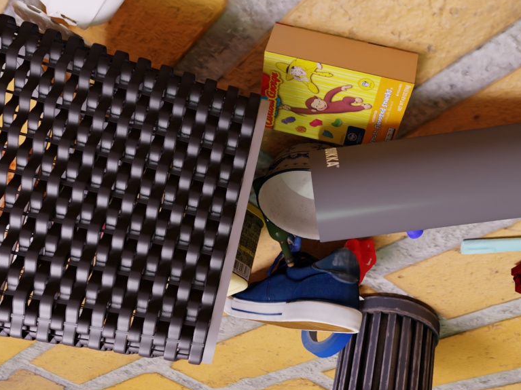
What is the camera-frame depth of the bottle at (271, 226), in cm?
69.9
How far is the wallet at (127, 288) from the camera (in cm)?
98.2
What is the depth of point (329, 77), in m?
0.539
